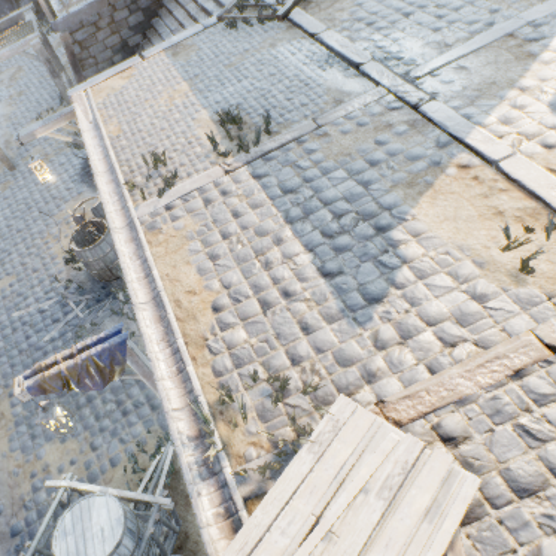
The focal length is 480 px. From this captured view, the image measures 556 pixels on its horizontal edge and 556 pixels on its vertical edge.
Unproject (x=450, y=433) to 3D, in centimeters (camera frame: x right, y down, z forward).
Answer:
(134, 124, 394)

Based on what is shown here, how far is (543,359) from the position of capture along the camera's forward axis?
165 inches

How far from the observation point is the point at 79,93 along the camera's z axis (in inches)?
370

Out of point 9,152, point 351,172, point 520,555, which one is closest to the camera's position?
point 520,555

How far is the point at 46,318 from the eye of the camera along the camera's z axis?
10255 mm

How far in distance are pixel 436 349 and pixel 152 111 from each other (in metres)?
6.36

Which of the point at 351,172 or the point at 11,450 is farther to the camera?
the point at 11,450

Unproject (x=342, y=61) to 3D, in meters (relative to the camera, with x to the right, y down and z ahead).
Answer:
(0.92, -3.33, 7.82)

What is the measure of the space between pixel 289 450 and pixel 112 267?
7.45 m

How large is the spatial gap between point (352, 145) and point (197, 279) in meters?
2.70

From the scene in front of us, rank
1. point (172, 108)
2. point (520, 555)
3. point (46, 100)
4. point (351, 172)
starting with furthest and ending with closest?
point (46, 100), point (172, 108), point (351, 172), point (520, 555)

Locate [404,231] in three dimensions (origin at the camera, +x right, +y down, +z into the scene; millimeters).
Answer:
(1300, -471, 5350)

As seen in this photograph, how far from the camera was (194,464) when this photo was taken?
4092 millimetres

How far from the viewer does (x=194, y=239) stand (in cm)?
598

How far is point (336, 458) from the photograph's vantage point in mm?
3860

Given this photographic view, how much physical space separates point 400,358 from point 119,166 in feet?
17.5

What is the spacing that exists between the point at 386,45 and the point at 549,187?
148 inches

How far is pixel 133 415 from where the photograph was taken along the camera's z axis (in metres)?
8.27

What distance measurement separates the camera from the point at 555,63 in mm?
6560

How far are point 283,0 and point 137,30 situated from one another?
6.32 metres

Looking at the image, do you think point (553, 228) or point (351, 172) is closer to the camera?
point (553, 228)

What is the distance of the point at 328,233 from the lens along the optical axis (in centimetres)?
557

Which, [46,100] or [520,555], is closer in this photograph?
[520,555]
